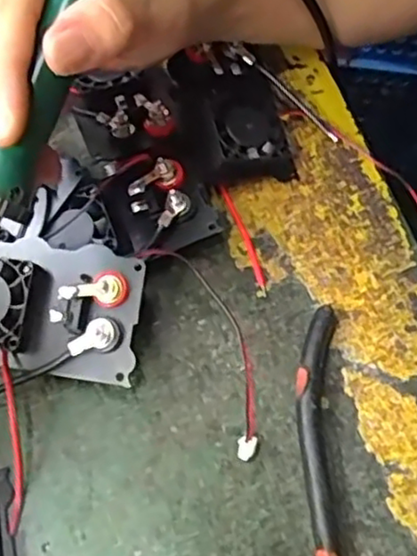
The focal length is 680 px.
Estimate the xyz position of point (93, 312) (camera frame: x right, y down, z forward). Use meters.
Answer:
(-0.050, 0.014, 0.293)

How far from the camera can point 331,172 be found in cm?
35.8

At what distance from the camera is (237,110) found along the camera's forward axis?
347 mm

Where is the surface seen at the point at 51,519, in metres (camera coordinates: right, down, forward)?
(-0.063, 0.095, 0.279)

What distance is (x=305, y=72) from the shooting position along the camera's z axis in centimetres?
39.0

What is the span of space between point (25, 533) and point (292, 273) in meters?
0.16

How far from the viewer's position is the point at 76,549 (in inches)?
10.82

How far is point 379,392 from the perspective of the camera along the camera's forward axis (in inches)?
12.00

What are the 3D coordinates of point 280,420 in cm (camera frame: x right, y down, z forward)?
(3.0, 5.9, 30.0)

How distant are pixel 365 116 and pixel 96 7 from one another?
532 mm

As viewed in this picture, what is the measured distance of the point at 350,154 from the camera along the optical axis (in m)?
0.36

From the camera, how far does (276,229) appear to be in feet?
1.13

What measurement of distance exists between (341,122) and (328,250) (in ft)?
0.27

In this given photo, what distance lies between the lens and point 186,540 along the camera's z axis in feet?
0.92

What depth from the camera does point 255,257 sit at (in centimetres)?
33.7

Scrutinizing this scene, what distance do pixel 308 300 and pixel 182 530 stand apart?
115 millimetres

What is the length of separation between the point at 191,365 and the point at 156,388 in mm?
19
